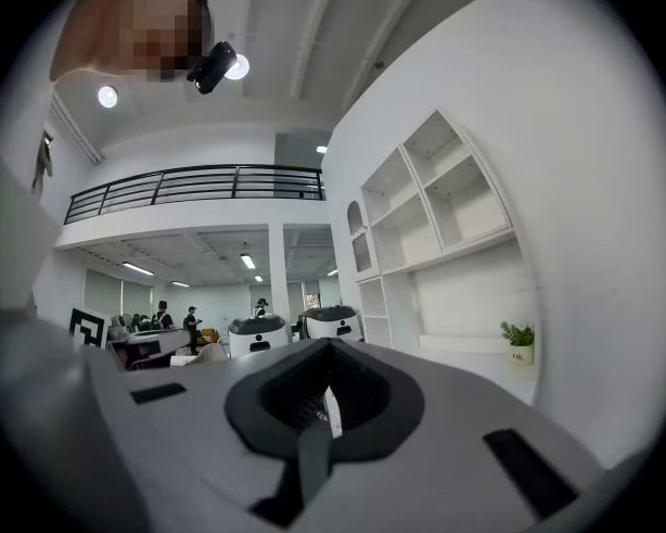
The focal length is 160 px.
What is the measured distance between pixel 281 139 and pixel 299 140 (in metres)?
0.431

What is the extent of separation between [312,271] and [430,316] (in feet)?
15.647

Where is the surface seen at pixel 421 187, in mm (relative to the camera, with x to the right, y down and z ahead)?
(415, -368, 662)

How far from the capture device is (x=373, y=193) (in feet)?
3.639

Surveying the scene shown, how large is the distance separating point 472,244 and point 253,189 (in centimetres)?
302.9

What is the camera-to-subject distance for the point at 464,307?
2.424 feet

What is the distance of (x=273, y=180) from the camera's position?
2684 millimetres

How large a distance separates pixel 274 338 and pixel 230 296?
5211mm

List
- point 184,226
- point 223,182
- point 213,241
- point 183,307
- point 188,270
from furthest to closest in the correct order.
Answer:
point 183,307 > point 188,270 > point 213,241 > point 223,182 > point 184,226

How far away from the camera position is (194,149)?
7.734 ft

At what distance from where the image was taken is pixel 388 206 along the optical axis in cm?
113.9

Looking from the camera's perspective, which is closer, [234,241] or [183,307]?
[234,241]

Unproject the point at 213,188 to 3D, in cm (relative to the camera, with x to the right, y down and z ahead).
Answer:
(-205.7, -132.7, 224.7)

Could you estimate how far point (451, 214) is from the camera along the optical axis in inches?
28.21

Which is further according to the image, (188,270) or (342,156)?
(188,270)

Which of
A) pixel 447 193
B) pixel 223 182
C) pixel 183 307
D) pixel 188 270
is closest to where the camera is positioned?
pixel 447 193

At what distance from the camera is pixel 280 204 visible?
2401 mm

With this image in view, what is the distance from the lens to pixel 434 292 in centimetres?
93.4

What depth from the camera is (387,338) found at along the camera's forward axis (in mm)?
1129

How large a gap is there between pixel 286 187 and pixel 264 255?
6.015ft

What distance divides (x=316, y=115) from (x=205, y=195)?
2.876 m

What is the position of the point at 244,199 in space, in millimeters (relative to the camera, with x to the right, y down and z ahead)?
(-1368, -1034, 2222)

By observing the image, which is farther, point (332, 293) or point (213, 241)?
point (332, 293)
